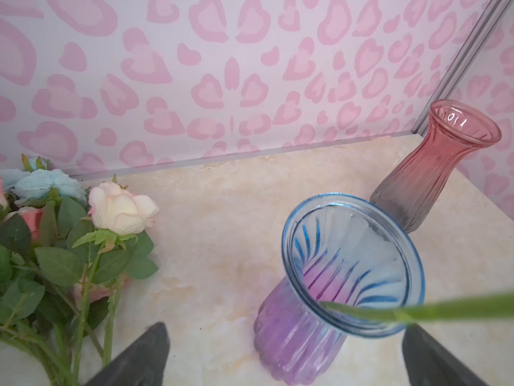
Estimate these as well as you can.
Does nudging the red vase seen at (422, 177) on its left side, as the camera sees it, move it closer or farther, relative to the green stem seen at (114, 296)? farther
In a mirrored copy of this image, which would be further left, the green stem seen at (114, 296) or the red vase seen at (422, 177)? the red vase
